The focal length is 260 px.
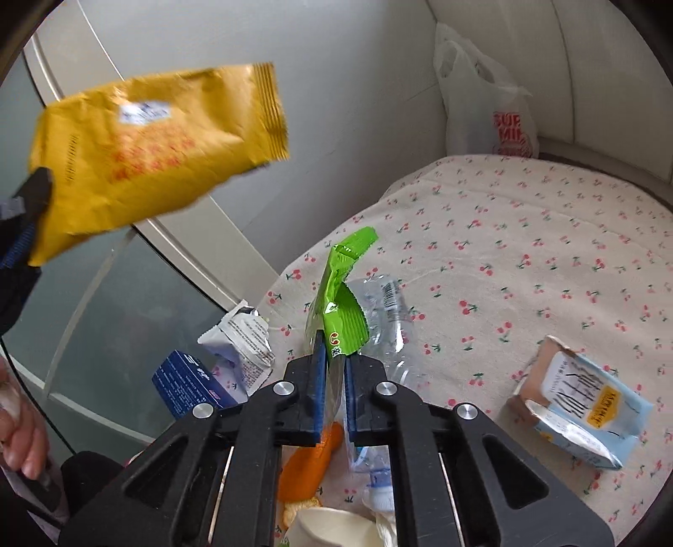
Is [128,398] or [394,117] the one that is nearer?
[128,398]

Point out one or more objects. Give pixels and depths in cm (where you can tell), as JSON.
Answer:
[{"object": "green wrapper", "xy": [343, 303]}, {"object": "cloth", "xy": [526, 261], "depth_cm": 20.2}, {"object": "crushed clear bottle", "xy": [385, 312]}, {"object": "orange peel", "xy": [313, 463], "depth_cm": 15.5}, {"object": "blue box", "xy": [189, 379], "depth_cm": 23.3}, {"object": "light-blue carton", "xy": [581, 400]}]

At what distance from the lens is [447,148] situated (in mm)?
655

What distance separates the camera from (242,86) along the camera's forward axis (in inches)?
3.36

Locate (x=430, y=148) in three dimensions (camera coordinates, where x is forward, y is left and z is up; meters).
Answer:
(0.633, -0.262, 0.356)

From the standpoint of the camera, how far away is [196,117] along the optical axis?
0.079 metres

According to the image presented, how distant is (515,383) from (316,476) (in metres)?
0.164

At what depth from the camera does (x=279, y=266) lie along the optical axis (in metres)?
0.471

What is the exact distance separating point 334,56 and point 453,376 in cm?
54.9

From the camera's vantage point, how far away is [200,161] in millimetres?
78

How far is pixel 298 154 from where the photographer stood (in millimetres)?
419

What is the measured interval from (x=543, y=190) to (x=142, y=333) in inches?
21.29

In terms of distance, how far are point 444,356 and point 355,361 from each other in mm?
137

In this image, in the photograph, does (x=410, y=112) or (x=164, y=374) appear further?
(x=410, y=112)

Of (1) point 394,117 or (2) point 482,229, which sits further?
(1) point 394,117

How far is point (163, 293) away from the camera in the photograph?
0.872 feet

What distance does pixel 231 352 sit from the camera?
26.3cm

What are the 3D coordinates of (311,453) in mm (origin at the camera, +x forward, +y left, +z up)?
(161, 18, -134)
